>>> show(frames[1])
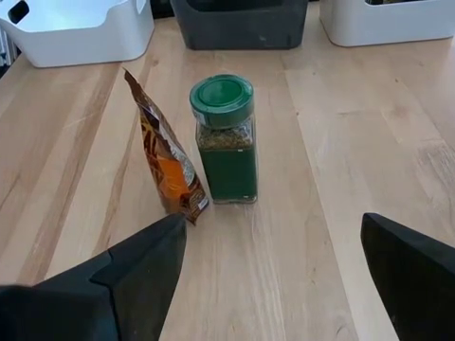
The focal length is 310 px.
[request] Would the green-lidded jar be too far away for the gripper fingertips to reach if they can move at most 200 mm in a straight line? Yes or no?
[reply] No
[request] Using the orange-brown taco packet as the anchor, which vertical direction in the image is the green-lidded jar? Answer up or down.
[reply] Up
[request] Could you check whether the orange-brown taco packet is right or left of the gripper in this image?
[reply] Left
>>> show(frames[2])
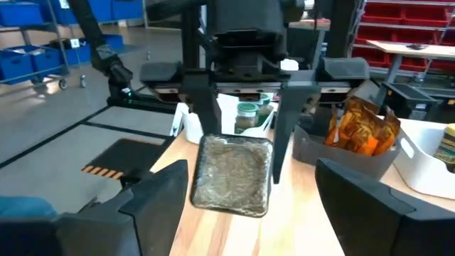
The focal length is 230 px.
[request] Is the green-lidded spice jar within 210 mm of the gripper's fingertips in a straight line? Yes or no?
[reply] No
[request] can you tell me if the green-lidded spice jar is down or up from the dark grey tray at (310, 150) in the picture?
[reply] Up
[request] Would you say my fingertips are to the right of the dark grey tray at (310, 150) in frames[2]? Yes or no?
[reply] No
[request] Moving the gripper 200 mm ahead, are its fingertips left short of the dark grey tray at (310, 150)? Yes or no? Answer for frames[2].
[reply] Yes
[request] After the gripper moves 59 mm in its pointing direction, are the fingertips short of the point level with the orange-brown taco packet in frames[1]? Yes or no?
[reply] Yes
